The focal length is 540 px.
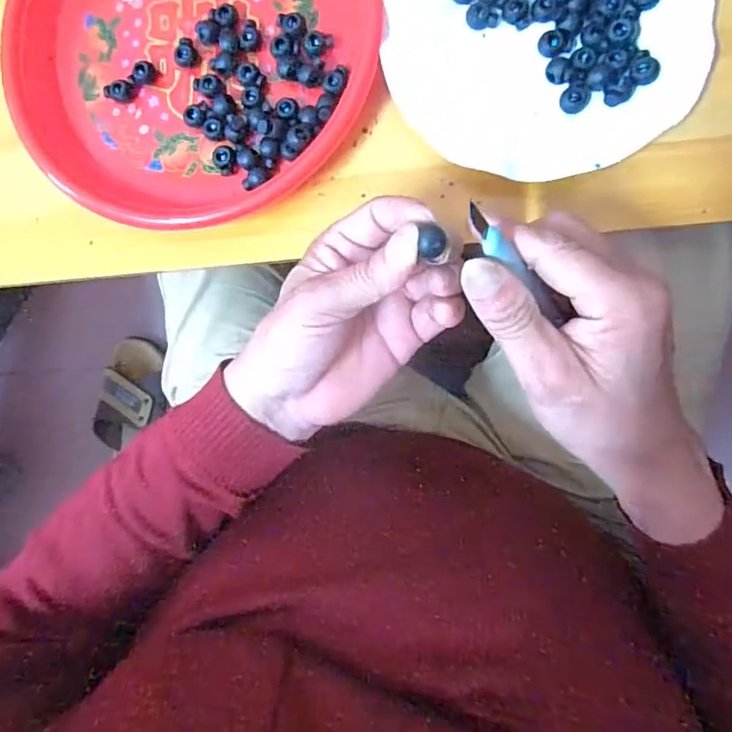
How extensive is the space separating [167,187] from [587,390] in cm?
28.2

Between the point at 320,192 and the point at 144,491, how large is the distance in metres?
0.211

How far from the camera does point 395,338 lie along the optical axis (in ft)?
0.977

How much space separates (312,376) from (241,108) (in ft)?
0.629

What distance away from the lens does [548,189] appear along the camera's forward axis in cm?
33.8

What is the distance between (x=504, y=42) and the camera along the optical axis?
1.058 feet

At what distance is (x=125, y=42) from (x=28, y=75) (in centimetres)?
7.1

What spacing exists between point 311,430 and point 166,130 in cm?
22.6

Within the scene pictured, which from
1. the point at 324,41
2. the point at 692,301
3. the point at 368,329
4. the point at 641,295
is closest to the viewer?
the point at 641,295

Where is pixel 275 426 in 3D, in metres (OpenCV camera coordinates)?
(-0.050, 0.031, 0.300)

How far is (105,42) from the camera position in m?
0.345

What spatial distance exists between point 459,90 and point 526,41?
0.049m

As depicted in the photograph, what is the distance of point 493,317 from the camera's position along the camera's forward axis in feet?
0.788

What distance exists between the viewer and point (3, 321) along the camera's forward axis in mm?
755

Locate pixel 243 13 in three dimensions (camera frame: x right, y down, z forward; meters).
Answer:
(-0.083, -0.240, 0.335)

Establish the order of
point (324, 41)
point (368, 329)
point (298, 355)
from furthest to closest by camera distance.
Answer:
point (324, 41)
point (368, 329)
point (298, 355)

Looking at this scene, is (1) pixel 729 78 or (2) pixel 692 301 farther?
(2) pixel 692 301

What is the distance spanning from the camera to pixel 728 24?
31.4cm

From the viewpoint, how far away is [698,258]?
359 mm

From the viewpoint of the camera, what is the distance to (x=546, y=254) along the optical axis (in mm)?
239

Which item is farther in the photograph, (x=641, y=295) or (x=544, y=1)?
(x=544, y=1)

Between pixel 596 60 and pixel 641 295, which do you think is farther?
pixel 596 60

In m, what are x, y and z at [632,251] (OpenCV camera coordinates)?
(0.167, -0.074, 0.346)
